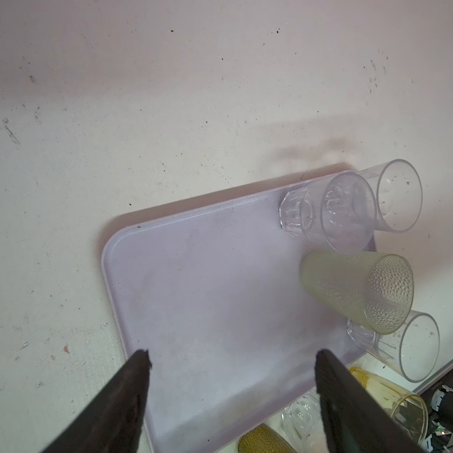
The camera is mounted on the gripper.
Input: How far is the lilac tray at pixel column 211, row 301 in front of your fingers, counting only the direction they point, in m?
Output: About 0.17 m along the axis.
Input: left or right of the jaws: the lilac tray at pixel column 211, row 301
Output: For the lilac tray at pixel column 211, row 301, it's left.
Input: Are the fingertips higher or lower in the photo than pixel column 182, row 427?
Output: The fingertips are higher in the photo.
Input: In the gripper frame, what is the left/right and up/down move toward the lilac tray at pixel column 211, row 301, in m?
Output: Shift 0.02 m left and 0.13 m down.
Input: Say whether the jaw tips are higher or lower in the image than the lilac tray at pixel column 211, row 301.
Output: The jaw tips are lower in the image.
